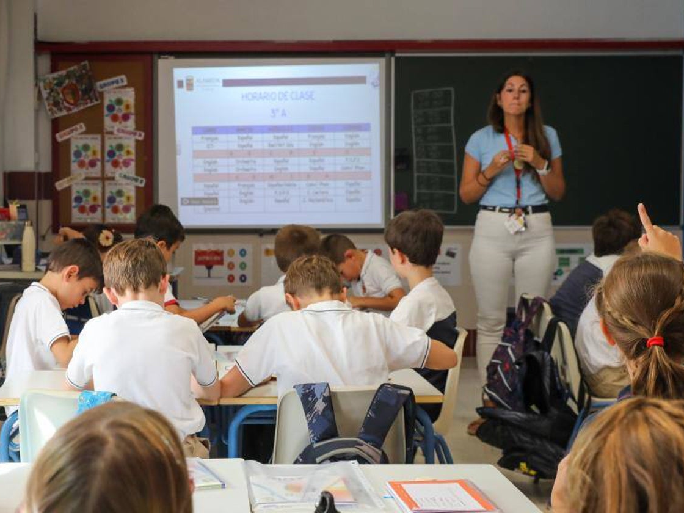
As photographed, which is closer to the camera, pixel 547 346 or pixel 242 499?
pixel 242 499

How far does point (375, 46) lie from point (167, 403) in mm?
4523

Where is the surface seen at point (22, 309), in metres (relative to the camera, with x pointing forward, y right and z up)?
(3.37, -1.11, -0.19)

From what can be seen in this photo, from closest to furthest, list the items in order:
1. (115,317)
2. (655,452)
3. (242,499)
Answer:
(655,452)
(242,499)
(115,317)

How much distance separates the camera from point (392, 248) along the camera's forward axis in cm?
395

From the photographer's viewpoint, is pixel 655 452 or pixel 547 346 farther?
pixel 547 346

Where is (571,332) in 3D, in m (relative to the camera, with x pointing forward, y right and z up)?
(4.24, 1.01, -0.33)

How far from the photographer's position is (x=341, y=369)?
2.88 m

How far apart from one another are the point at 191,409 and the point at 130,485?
68.1 inches

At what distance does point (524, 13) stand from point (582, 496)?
617 centimetres

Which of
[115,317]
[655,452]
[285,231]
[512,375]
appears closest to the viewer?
[655,452]

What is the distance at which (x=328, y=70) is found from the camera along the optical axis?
6.79 metres

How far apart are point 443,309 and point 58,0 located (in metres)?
4.37

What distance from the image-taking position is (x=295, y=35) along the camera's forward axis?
270 inches

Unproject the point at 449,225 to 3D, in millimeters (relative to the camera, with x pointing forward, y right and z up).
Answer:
(6900, 764, 224)

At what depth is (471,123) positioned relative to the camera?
22.3ft

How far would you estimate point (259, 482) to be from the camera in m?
2.04

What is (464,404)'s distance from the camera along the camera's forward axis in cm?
573

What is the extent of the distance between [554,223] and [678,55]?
146 centimetres

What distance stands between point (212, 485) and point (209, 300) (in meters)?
3.29

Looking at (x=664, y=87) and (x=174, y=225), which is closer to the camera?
(x=174, y=225)

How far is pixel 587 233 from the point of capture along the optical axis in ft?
22.7

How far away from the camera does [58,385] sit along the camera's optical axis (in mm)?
2988
